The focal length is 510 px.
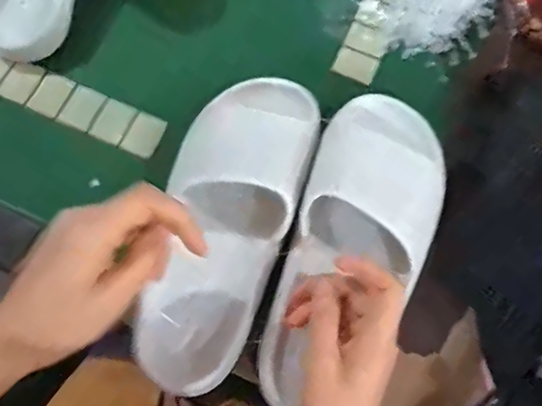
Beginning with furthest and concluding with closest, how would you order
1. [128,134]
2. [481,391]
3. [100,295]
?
[128,134]
[481,391]
[100,295]

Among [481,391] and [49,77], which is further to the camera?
[49,77]

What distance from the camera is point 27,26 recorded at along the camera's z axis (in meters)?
0.450

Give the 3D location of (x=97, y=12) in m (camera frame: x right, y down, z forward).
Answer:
(-0.157, -0.172, 0.455)

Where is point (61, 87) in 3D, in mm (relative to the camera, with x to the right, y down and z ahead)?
(-189, -104, 454)

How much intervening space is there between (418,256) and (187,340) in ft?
0.620

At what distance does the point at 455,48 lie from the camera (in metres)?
0.481

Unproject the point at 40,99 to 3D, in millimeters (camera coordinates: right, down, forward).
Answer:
(-207, -93, 452)

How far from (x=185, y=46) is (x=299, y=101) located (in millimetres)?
129

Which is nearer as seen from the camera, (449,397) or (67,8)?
(449,397)

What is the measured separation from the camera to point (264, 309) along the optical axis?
1.309ft

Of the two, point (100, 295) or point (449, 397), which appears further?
point (449, 397)

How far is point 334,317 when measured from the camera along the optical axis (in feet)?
1.146

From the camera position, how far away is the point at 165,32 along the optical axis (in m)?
0.474

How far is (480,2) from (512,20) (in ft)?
0.123

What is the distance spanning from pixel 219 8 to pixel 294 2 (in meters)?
0.073

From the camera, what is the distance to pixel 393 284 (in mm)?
328

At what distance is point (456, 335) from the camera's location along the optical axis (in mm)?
414

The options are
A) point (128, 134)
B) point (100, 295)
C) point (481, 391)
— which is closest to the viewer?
point (100, 295)

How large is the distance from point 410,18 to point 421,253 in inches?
9.08

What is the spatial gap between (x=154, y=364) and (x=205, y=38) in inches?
11.71

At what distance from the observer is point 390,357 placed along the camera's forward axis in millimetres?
337

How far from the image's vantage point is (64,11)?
1.487ft
